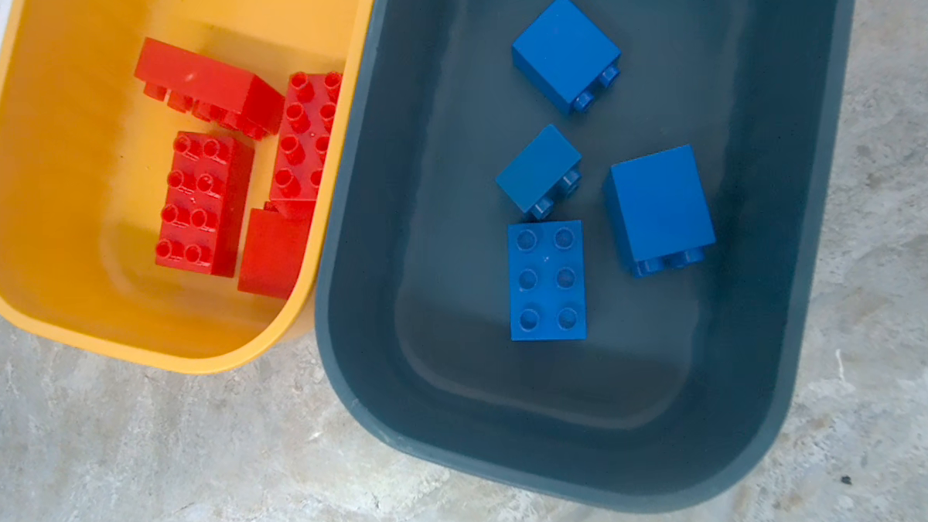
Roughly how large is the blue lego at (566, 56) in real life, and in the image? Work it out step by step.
True span ≈ 4.2 cm
Endpoints: (533, 23), (600, 90)
Span in the image = √((600 − 533)² + (90 − 23)²) = 95 px
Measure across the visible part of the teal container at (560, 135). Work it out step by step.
True span ≈ 16.4 cm
Endpoints: (355, 100), (826, 181)
Span in the image = √((826 − 355)² + (181 − 100)²) = 478 px
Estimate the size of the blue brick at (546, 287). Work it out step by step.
True span ≈ 4.7 cm
Endpoints: (545, 223), (548, 339)
Span in the image = √((548 − 545)² + (339 − 223)²) = 116 px
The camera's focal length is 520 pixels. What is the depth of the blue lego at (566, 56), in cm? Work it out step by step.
Distance = focal length × true span ÷ span in the image = 520 × 4.2 ÷ 95 = 23.0 cm
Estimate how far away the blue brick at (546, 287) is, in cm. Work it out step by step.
Distance = focal length × true span ÷ span in the image = 520 × 4.7 ÷ 116 = 21.1 cm
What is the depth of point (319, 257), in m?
0.195
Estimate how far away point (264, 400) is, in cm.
26.3
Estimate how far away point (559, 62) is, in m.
0.234
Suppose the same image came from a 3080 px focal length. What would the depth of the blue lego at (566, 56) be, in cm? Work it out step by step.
Distance = focal length × true span ÷ span in the image = 3080 × 4.2 ÷ 95 = 136.2 cm
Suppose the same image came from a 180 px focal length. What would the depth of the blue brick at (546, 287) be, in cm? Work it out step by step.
Distance = focal length × true span ÷ span in the image = 180 × 4.7 ÷ 116 = 7.3 cm
